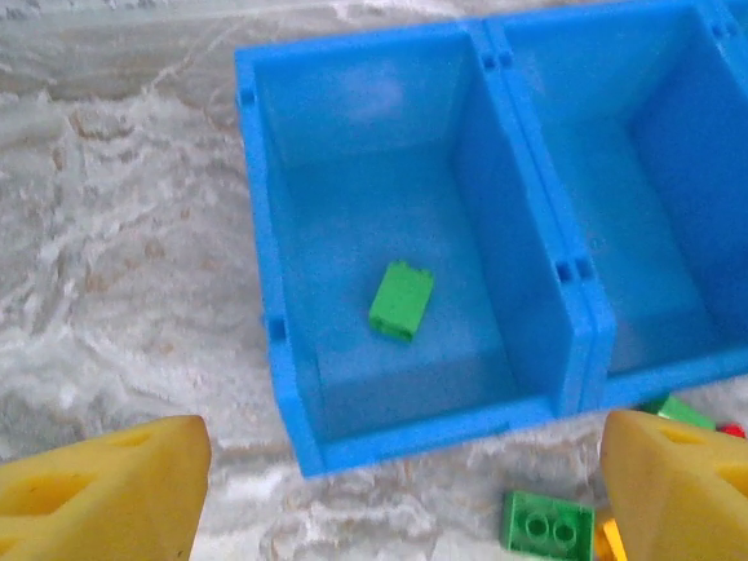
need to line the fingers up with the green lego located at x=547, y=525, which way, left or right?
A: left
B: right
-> B
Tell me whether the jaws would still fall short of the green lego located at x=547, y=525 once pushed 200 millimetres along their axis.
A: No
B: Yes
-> A
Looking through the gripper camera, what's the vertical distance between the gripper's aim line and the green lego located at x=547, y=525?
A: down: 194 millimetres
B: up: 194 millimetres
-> A
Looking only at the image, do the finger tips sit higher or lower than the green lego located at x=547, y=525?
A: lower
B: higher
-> B
